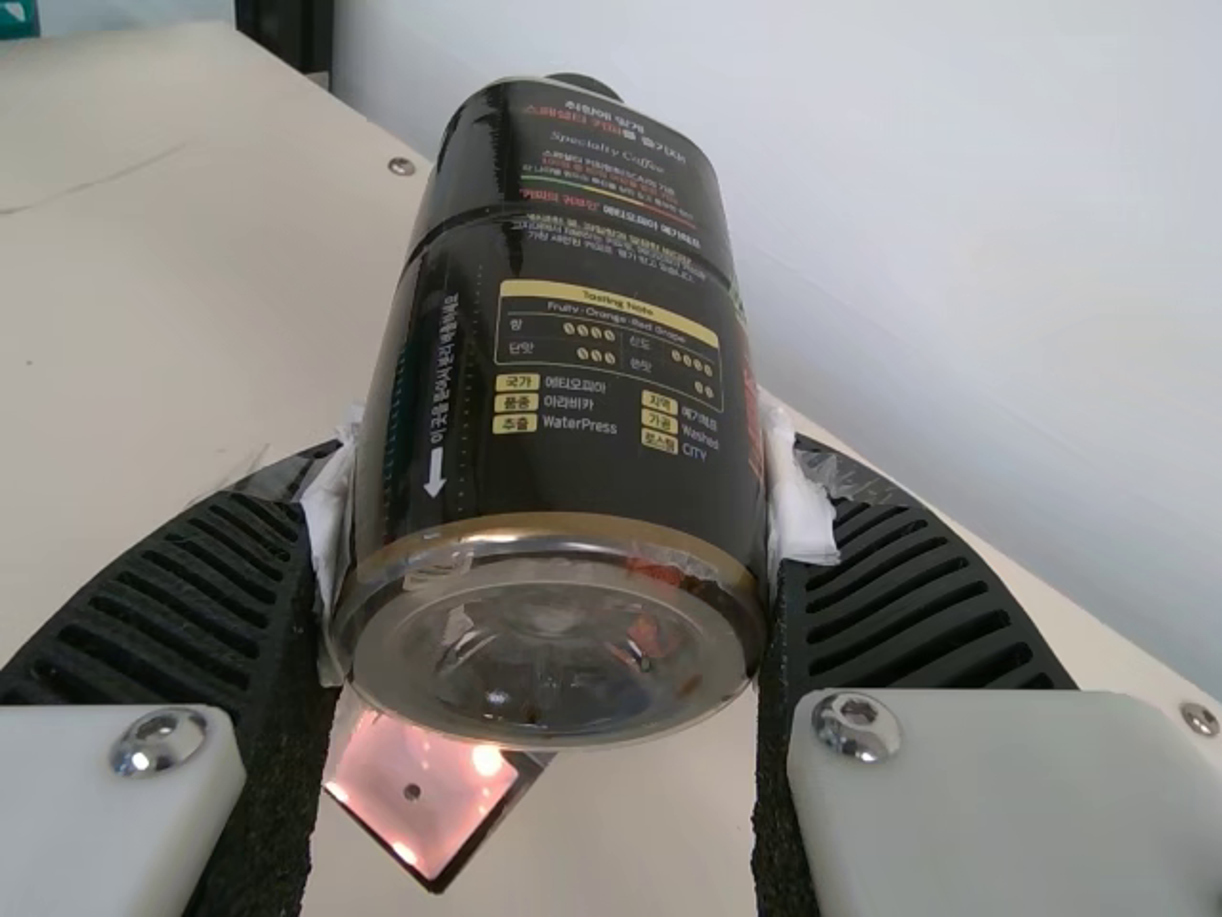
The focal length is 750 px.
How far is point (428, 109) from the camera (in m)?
0.438
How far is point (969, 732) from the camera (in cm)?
6.2
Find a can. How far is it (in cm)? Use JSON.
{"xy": [554, 581], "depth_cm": 8.5}
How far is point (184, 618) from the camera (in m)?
0.081
